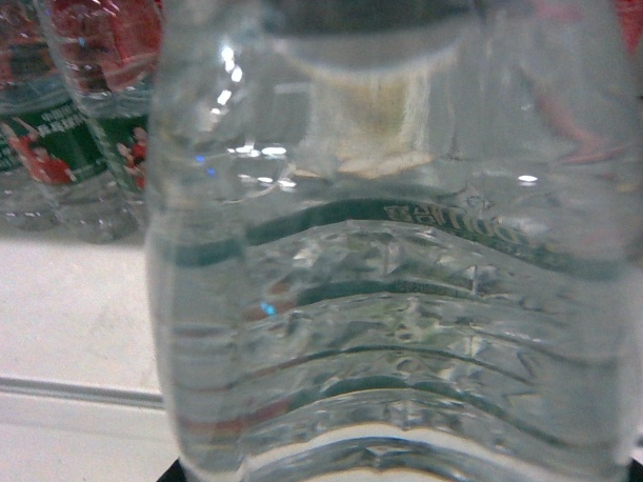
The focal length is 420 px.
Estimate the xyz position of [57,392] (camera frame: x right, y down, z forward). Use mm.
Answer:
(-163, 94, 263)

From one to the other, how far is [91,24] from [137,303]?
176 mm

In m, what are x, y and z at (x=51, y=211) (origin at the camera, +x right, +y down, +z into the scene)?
(-0.222, -0.025, 0.351)

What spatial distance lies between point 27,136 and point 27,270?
12.1 centimetres

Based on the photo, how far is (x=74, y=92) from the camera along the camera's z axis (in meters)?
0.25

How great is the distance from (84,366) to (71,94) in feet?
0.55

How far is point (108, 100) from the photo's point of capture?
0.25 meters

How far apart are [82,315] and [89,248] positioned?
0.227 ft

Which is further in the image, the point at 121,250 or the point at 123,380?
the point at 121,250

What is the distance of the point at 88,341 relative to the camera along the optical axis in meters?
0.28

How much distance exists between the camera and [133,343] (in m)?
0.28

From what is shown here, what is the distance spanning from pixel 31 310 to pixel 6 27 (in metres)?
0.18

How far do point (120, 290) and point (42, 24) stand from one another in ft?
0.57

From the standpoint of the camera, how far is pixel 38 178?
0.29 meters

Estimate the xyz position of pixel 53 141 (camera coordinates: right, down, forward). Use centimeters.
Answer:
(-17.0, -6.3, 27.2)

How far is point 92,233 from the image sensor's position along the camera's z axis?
33.1 cm

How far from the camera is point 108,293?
31.2 centimetres

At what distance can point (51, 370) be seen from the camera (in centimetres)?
26.9

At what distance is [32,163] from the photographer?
0.28 m

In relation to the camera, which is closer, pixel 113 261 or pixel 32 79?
pixel 32 79
